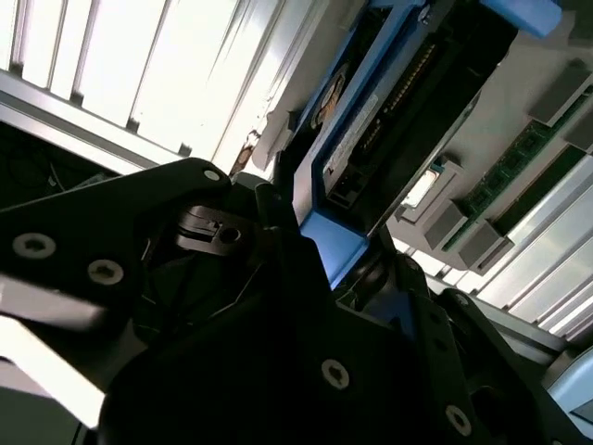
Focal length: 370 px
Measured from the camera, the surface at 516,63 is 231 mm away.
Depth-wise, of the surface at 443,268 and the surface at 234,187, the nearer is the surface at 234,187.
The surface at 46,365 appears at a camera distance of 62 mm.
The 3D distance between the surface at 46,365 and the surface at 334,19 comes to 227 mm.
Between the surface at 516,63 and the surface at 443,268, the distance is 170 mm.
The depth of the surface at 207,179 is 105 mm.
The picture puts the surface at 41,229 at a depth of 67 mm.
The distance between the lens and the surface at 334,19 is 222 mm.
